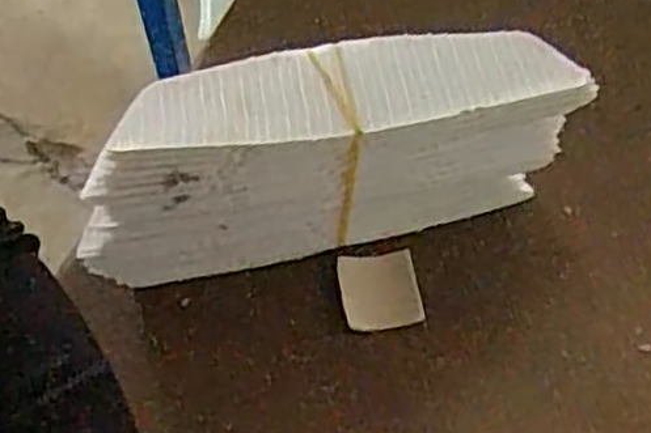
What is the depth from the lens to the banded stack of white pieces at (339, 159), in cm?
38.7
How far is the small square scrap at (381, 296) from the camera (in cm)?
40.3
